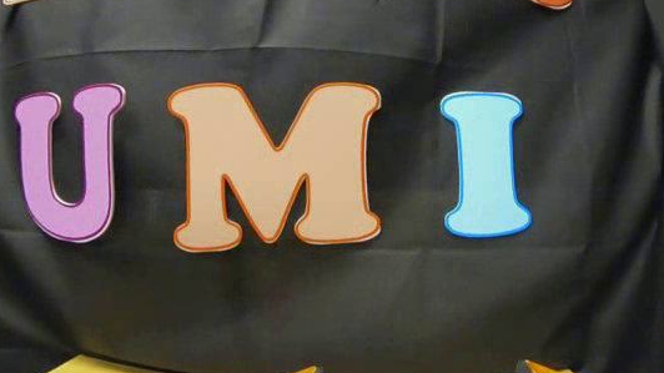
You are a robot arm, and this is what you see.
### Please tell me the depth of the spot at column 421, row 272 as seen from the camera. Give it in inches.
It's 29.8 in away.

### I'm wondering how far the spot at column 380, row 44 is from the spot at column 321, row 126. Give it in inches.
Close to 9.6 in.

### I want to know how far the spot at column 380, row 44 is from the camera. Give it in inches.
I'd say 31.7 in.

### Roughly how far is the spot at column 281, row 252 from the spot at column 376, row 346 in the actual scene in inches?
My estimate is 11.4 in.

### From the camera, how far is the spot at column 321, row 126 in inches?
30.3 in from the camera.

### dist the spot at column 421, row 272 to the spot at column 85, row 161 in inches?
Around 29.1 in.

